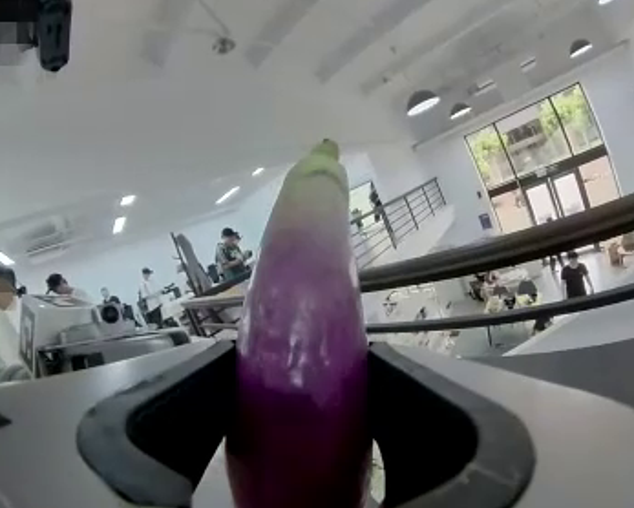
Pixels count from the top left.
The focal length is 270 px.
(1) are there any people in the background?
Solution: yes, there are several people in the background.
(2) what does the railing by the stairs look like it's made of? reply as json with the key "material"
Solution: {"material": "metal"}
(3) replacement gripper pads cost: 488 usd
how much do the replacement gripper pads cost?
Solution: the replacement gripper pads cost 488 usd.
(4) Check: pixel (x=293, y=41) nearer than 2.3 m to camera? True or false?
Solution: false
(5) Could you estimate how far pixel (x=304, y=24) is from the camera?
Solution: 2.99 m
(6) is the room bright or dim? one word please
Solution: bright
(7) From where this photo was taken, how far away is pixel (x=126, y=119)?
Solution: 2.37 m
